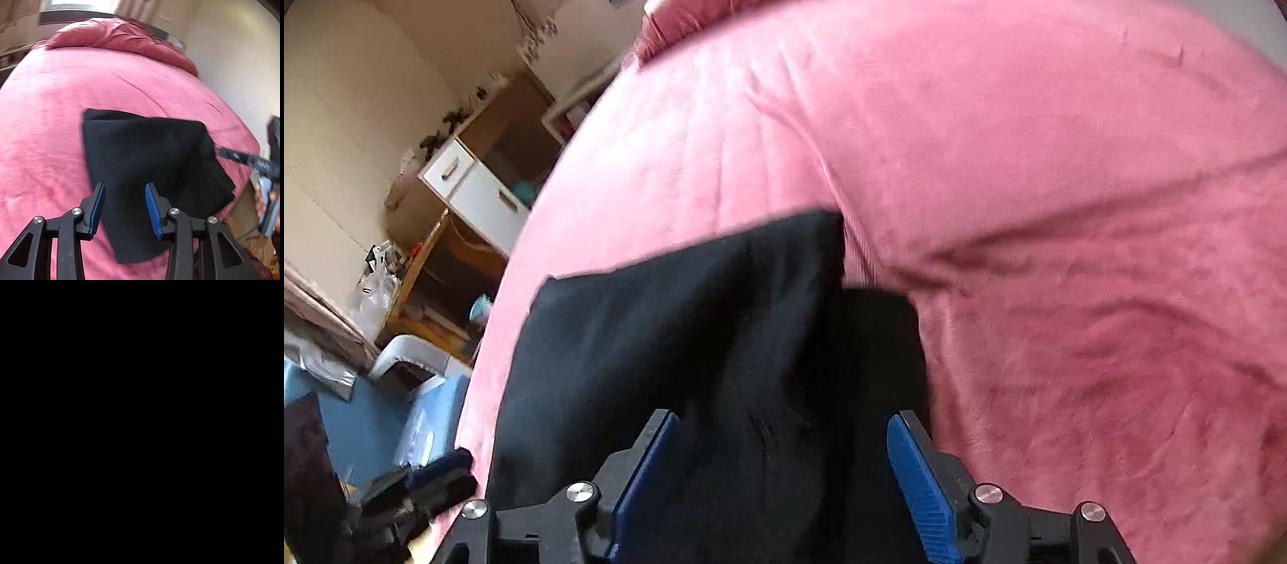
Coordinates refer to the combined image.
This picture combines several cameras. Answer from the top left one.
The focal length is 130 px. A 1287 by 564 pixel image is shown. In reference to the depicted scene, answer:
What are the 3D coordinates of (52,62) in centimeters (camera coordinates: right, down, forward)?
(-40.3, -39.4, 45.9)

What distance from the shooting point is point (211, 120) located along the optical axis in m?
0.565

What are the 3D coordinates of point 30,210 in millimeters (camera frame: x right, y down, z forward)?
(-162, 104, 128)

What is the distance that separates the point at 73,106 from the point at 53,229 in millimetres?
297

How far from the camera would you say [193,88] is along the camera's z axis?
0.833m

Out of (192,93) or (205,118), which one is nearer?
(205,118)

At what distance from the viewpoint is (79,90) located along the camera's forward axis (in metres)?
0.343

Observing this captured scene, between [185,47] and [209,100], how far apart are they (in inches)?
76.09

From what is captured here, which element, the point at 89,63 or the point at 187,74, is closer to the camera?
the point at 89,63

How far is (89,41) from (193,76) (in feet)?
3.557

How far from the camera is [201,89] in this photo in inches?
36.88

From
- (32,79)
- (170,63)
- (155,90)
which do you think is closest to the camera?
(32,79)

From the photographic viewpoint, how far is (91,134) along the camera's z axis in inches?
8.04

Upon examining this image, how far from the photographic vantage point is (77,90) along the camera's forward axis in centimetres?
33.9

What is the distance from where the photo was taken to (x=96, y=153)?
190 mm

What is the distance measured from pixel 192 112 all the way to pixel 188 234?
1.741 feet

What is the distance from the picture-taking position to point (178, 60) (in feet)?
3.969
